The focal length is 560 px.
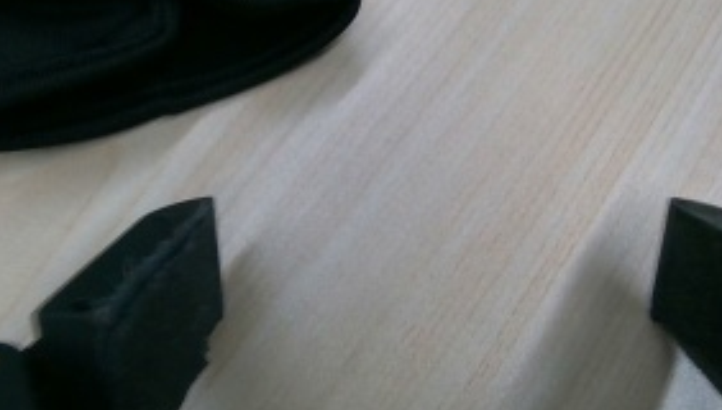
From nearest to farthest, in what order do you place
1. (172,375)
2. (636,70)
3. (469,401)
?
(172,375)
(469,401)
(636,70)

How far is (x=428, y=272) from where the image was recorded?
10.6cm

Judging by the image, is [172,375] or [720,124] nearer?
[172,375]

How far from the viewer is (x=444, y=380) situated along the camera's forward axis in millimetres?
98

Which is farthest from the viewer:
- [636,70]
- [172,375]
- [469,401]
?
[636,70]

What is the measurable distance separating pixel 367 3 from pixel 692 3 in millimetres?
77

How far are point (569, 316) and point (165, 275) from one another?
0.071 metres

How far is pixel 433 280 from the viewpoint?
0.344 feet

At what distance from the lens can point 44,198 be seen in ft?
0.375

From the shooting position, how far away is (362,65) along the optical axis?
0.123 meters

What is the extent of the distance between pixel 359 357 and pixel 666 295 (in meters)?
0.053

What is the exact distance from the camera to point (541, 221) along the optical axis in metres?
0.108

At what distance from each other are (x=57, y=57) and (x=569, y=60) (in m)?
0.103

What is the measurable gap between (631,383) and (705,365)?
0.070 feet

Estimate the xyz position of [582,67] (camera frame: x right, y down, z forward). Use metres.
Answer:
(0.049, -0.030, 0.121)

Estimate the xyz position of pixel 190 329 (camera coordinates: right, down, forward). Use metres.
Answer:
(-0.024, 0.017, 0.080)

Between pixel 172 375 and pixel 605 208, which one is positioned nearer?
pixel 172 375

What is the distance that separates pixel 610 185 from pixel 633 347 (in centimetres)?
3.2

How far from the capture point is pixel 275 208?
0.112 m

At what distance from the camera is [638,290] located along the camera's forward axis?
102 mm

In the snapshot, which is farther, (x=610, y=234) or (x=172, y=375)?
(x=610, y=234)

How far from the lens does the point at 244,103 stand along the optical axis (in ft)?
0.395

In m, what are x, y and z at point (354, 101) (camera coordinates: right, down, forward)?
(-0.001, -0.022, 0.120)
